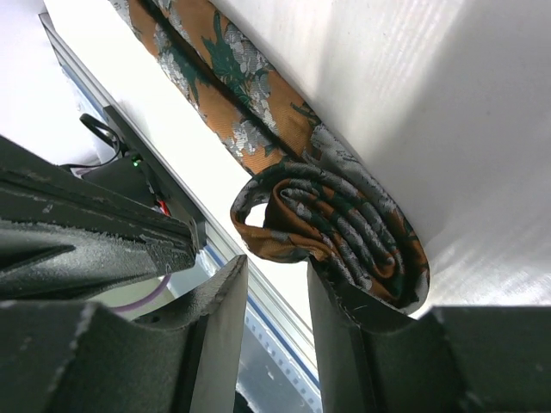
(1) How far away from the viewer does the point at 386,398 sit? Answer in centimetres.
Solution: Roughly 5.0 cm from the viewpoint.
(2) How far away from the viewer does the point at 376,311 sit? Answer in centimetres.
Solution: Roughly 8.7 cm from the viewpoint.
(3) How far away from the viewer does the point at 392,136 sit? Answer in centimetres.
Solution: Roughly 11.5 cm from the viewpoint.
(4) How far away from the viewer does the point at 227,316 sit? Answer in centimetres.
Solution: Roughly 9.2 cm from the viewpoint.
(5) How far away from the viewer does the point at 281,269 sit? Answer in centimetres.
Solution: Roughly 24.0 cm from the viewpoint.
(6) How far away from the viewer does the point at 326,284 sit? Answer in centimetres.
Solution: Roughly 10.9 cm from the viewpoint.
